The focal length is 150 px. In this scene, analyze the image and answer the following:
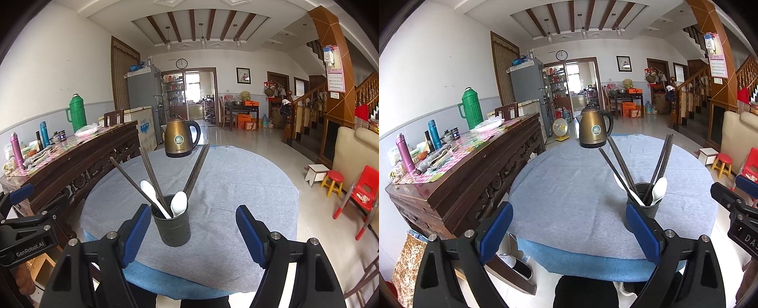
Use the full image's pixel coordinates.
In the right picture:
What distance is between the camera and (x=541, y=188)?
1.688ft

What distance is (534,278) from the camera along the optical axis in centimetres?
64.9

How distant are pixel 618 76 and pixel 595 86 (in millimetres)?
884

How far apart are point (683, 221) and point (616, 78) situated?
15.820 ft

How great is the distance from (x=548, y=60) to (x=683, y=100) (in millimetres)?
3956

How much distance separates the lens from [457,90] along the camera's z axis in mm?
1167

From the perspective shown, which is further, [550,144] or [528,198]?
[550,144]

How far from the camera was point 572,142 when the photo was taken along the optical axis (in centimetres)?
88.6

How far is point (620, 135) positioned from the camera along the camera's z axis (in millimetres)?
892

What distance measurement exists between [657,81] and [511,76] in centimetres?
464.4

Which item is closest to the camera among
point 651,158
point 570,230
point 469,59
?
point 570,230

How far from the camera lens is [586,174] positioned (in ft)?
1.82

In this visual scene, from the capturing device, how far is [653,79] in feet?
12.37

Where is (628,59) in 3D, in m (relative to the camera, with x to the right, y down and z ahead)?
(1.957, -3.365, 3.576)

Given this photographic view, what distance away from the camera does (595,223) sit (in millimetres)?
342

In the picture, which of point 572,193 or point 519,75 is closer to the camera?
point 572,193

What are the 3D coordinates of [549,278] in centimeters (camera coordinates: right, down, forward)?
(-11.2, 67.6, 64.7)
